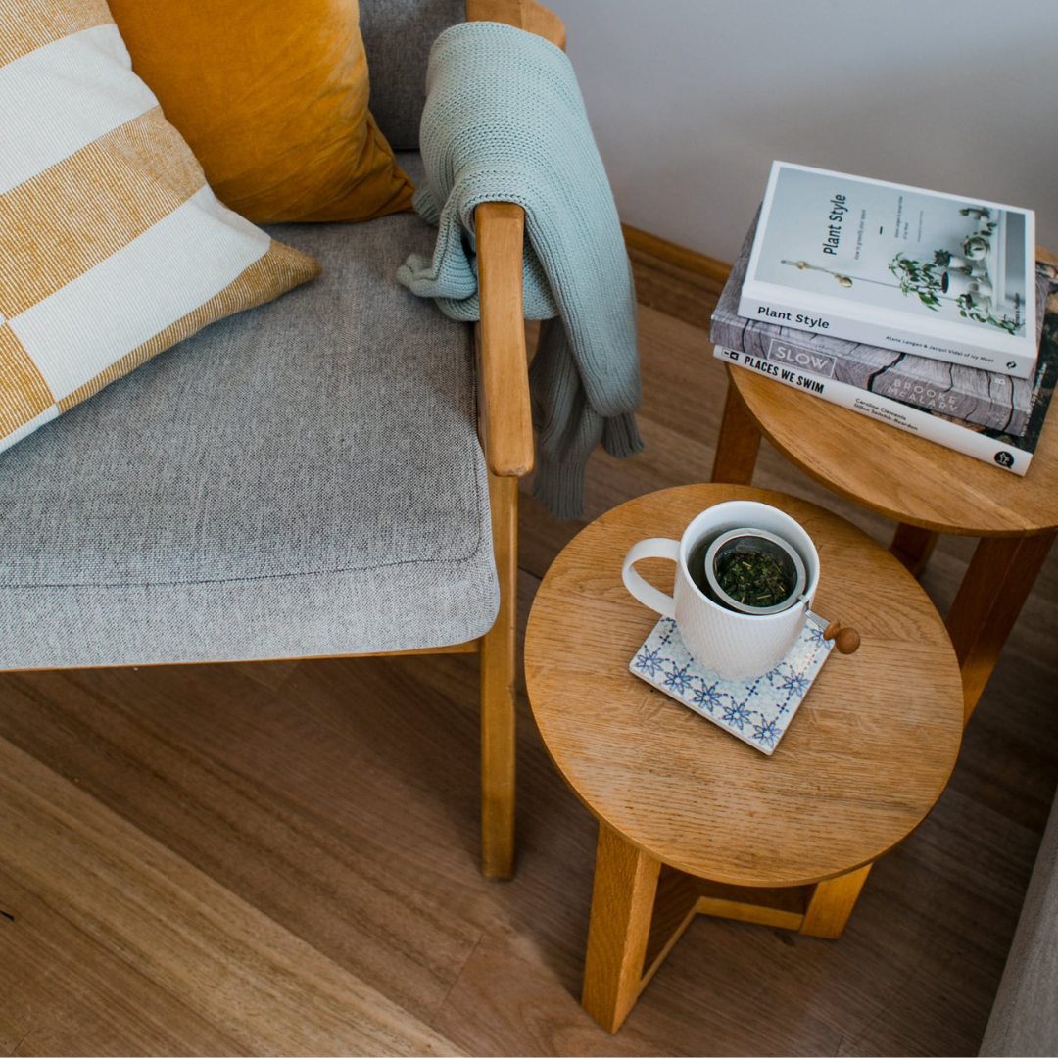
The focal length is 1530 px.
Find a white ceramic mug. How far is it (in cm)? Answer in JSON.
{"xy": [714, 620], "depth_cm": 103.7}
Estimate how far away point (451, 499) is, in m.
1.165
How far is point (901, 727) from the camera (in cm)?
107.8
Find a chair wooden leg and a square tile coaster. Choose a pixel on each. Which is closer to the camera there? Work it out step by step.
Chair wooden leg: pixel (501, 693), depth ≈ 124.4 cm
Square tile coaster: pixel (735, 697), depth ≈ 108.0 cm
Depths: 108.0 < 124.4
Answer: square tile coaster
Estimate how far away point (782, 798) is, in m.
1.046
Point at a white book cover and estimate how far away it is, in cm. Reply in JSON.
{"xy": [895, 267], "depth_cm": 123.4}
